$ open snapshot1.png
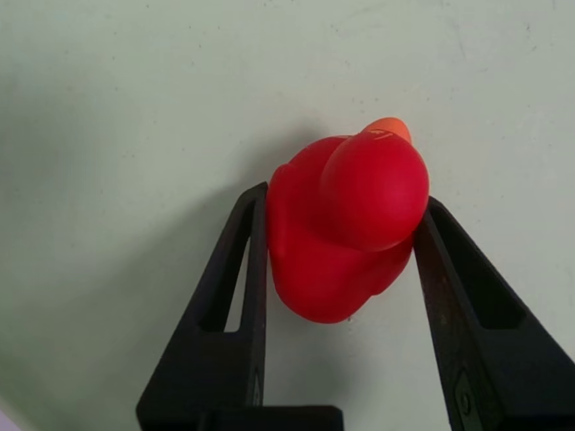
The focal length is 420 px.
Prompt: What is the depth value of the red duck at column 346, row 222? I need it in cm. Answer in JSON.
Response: {"estimate_cm": 10.6}

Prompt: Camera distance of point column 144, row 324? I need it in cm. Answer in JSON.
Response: {"estimate_cm": 13.1}

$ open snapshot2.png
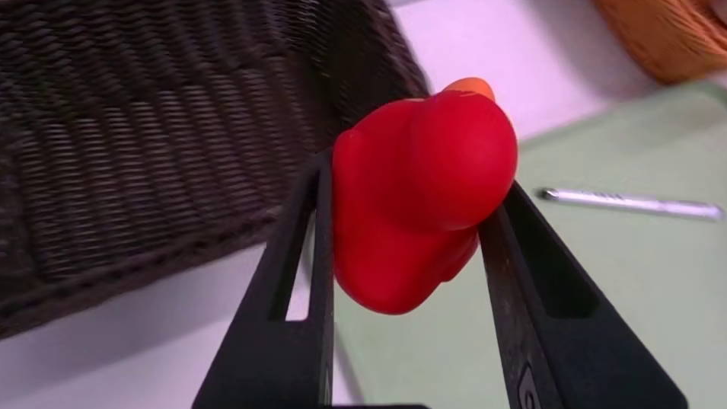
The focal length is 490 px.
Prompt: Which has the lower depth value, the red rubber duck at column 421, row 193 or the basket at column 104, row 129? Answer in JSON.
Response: {"estimate": "red rubber duck"}

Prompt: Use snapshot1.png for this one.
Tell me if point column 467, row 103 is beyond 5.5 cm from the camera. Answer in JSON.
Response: {"estimate": true}

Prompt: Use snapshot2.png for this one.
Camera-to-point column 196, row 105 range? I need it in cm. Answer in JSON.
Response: {"estimate_cm": 37.1}

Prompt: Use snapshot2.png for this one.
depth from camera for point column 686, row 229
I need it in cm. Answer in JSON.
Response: {"estimate_cm": 36.5}

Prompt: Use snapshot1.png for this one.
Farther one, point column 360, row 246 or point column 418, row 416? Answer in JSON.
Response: {"estimate": "point column 418, row 416"}

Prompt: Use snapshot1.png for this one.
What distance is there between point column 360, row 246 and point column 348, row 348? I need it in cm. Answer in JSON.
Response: {"estimate_cm": 4.3}

